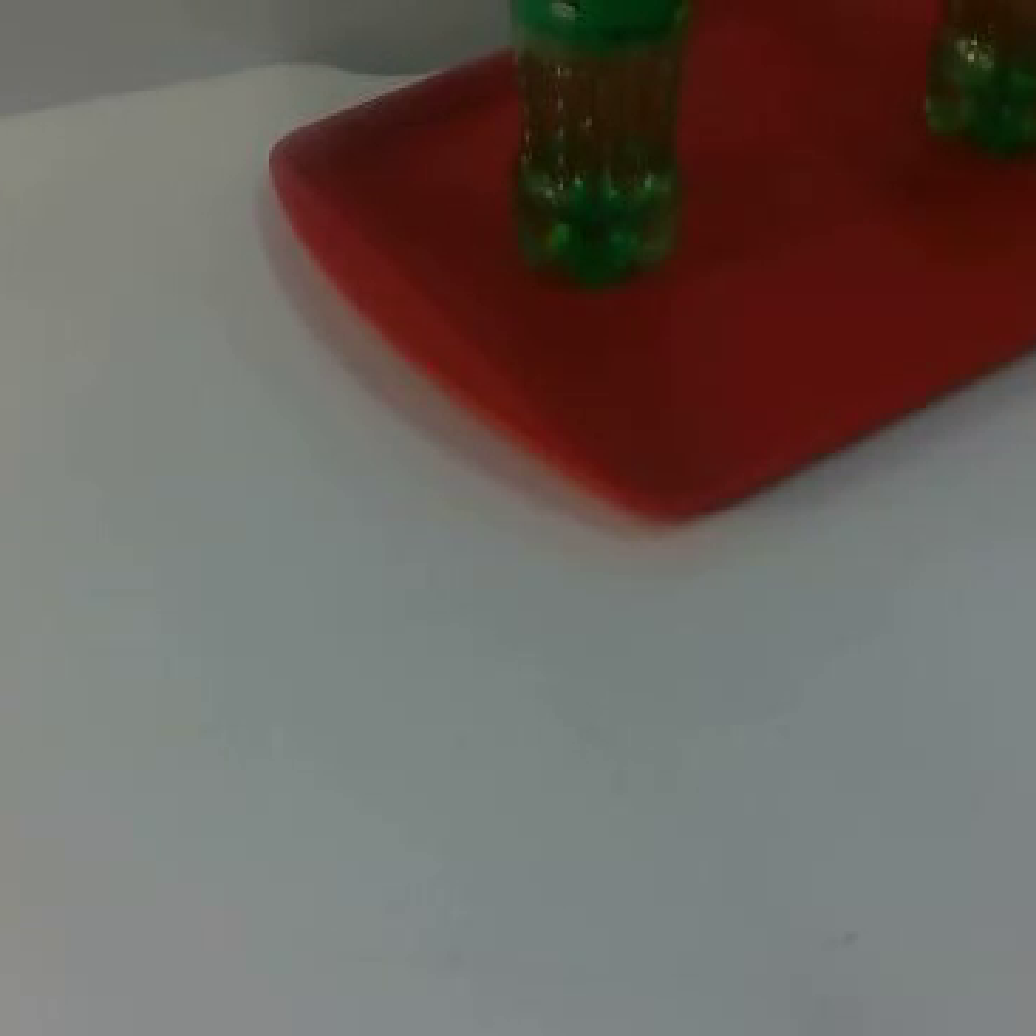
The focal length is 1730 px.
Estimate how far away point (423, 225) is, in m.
0.657
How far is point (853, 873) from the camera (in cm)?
47.6
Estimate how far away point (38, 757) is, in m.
0.505
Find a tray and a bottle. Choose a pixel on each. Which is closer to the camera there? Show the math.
Tray: at (864, 261), depth ≈ 64.5 cm
Bottle: at (595, 58), depth ≈ 56.4 cm
Comparison: 56.4 < 64.5
Closer to the camera: bottle
